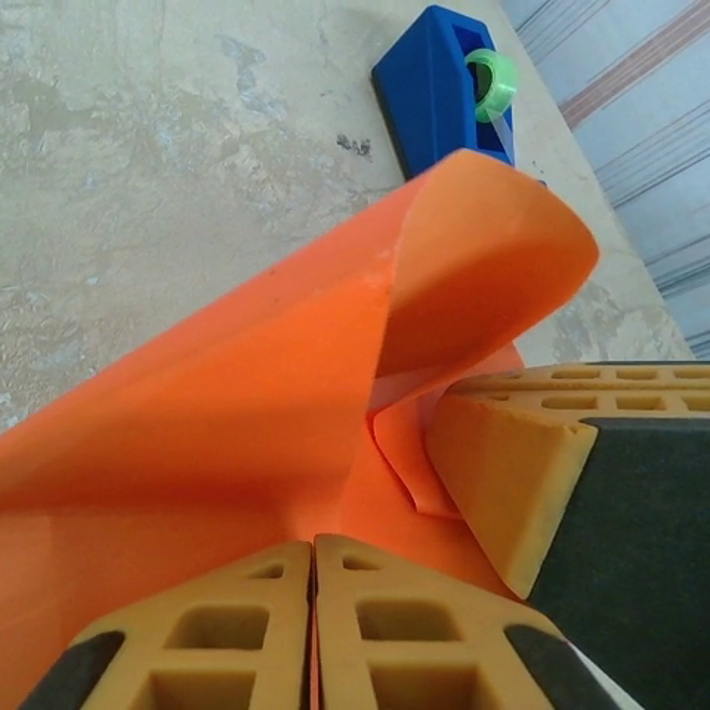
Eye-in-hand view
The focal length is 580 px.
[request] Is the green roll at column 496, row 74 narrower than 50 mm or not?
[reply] yes
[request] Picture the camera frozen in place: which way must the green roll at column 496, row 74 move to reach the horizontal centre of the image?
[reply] left
